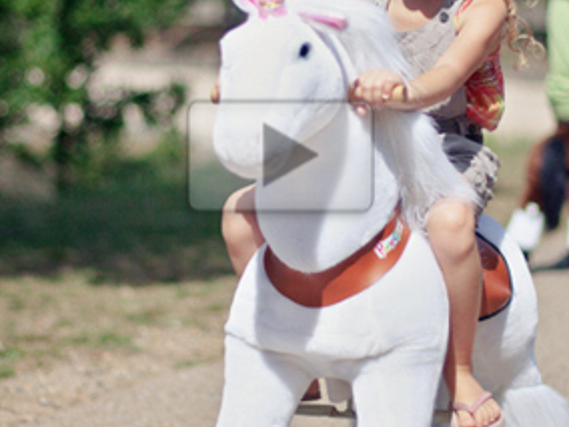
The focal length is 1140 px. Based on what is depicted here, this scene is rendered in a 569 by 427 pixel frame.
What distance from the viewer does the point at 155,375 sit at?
568 cm

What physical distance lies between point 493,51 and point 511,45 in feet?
0.64

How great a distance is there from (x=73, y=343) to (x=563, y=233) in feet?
15.1

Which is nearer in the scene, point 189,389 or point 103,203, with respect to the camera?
point 189,389

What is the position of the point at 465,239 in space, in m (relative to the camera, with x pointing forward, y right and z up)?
(3.19, 0.51, -0.07)

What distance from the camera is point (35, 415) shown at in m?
5.06

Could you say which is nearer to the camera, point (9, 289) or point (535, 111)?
point (9, 289)

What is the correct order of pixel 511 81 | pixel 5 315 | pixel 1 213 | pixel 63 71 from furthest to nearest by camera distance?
pixel 511 81 > pixel 1 213 > pixel 63 71 > pixel 5 315

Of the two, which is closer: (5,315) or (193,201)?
(193,201)

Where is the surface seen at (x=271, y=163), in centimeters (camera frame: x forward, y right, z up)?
(286, -3, 13)

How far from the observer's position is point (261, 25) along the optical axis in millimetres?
2872

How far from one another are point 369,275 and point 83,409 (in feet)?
7.75

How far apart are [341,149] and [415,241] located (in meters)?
0.37

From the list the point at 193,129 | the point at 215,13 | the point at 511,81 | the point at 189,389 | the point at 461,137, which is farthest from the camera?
the point at 215,13

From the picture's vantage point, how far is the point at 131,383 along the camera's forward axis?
5.55 m

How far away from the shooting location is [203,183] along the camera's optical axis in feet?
22.8

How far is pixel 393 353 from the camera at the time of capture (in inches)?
124

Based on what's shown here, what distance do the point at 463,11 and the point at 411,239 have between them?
0.70 meters

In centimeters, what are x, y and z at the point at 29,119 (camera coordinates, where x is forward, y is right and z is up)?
(926, -206, 76)

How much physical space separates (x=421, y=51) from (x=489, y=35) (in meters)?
0.25

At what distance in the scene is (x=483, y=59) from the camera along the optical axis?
331cm

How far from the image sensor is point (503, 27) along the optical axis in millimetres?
3419

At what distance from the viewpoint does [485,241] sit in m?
3.61
